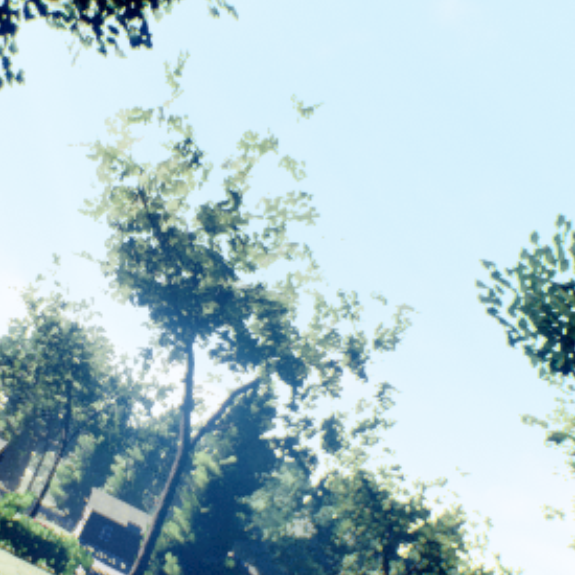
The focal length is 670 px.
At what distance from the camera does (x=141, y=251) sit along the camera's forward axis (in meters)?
32.3

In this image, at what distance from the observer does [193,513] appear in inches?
1553

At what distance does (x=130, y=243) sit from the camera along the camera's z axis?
106 feet

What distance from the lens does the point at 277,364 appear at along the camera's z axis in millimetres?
33417

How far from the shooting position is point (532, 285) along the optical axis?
828 inches

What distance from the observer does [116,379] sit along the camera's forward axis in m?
59.9

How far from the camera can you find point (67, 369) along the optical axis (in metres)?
57.9
